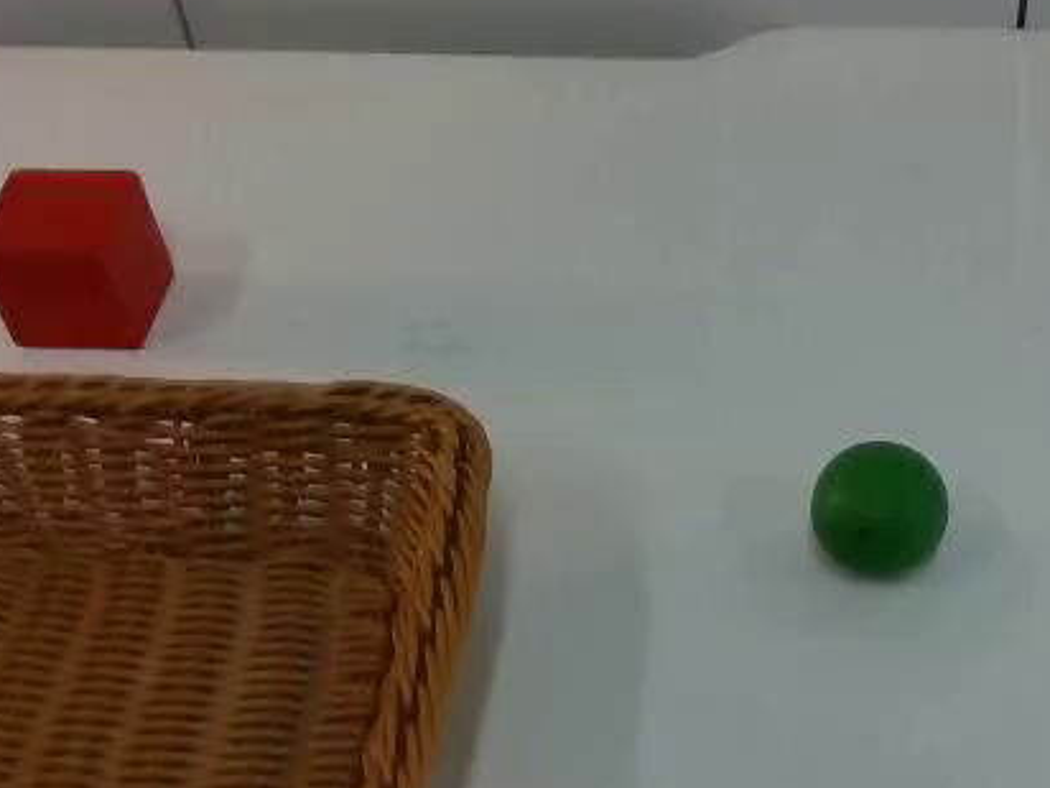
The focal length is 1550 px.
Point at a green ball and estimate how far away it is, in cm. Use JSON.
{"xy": [877, 496], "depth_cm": 49.0}
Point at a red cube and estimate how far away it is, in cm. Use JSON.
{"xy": [67, 251], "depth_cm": 55.8}
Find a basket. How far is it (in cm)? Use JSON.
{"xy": [187, 598], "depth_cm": 49.6}
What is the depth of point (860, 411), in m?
0.564
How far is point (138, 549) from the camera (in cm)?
50.9
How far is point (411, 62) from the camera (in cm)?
72.1
